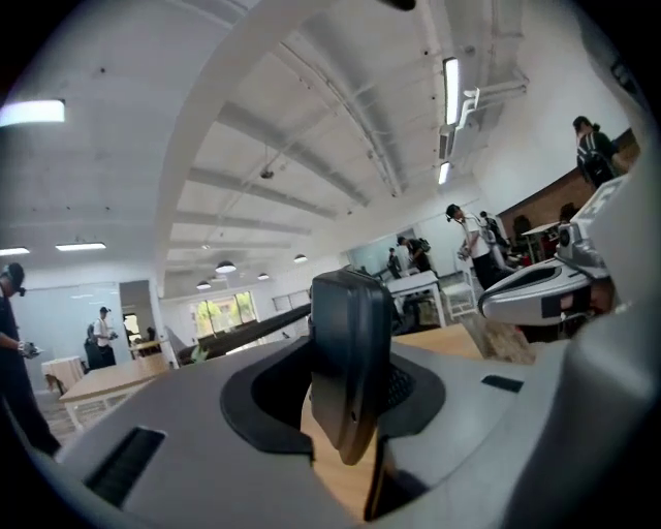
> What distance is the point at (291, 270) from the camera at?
7549 mm
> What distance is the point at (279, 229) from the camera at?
5800 mm
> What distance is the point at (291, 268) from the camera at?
7549 mm
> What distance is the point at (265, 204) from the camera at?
4230 mm
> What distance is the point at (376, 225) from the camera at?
6111 mm
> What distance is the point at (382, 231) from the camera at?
6055 mm
